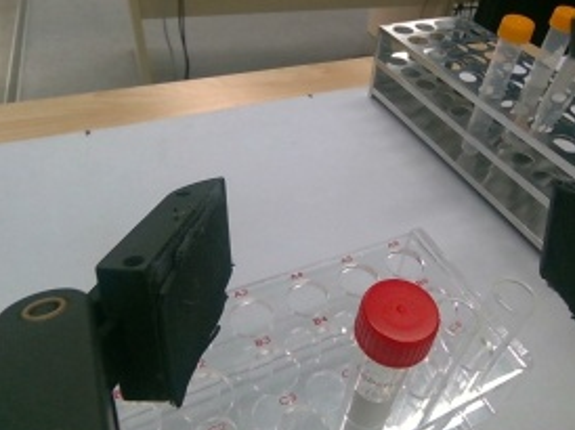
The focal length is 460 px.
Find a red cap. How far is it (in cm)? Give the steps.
Pixel: (397, 319)
Edges: (377, 362), (414, 286)
Span in pixels = sqrt((414 - 377)**2 + (362 - 286)**2) = 85 px
True span ~ 2.1 cm
Depth = focal length * true span / span in pixels = 460 * 2.1 / 85 = 11.4 cm
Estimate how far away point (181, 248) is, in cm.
7.1
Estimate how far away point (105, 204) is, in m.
0.307
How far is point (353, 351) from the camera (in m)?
0.169
